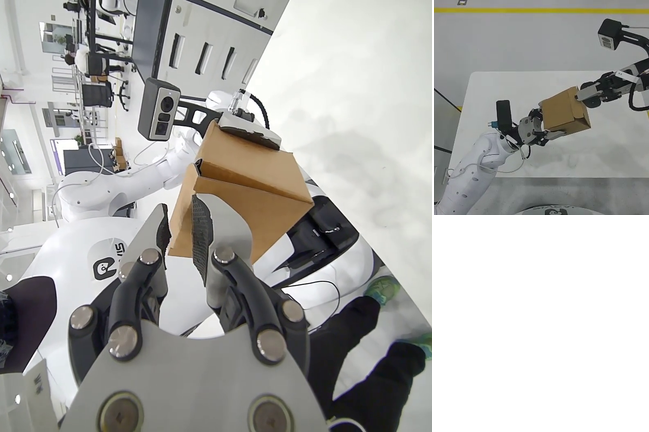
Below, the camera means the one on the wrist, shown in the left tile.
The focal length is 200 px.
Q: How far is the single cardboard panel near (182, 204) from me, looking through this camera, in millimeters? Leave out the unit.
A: 162
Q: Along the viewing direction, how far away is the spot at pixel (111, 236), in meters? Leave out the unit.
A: 0.315
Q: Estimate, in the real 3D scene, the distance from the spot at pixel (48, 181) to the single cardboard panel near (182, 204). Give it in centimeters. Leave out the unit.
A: 729.7
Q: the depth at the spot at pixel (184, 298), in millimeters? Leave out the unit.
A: 338
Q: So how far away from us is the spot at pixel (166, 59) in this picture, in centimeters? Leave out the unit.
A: 76.6
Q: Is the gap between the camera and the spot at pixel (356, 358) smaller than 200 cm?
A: yep
